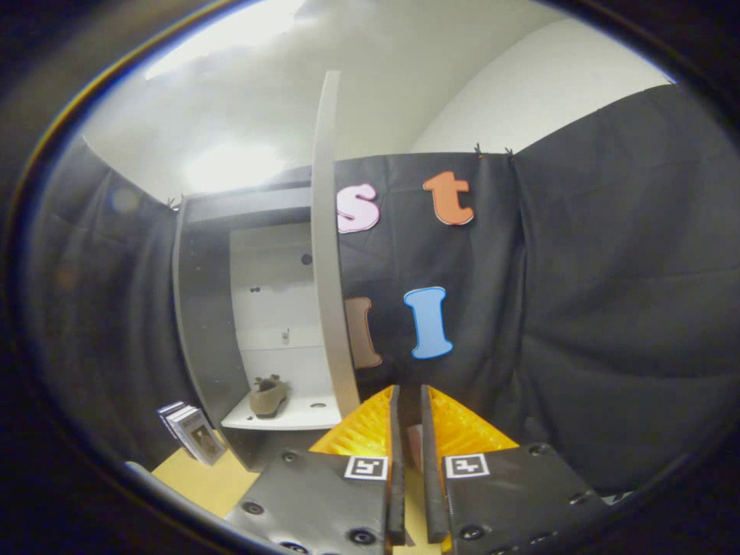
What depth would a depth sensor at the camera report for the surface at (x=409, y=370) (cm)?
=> approximately 87.4 cm
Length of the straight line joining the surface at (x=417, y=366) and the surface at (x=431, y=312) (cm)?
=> approximately 24.1 cm
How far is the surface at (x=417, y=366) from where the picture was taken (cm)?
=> approximately 87.5 cm
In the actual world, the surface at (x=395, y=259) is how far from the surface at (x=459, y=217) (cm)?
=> approximately 30.8 cm
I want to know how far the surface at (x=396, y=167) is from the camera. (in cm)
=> approximately 90.1 cm
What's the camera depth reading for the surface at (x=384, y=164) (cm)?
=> approximately 90.4 cm
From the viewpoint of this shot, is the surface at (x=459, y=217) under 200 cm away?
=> yes
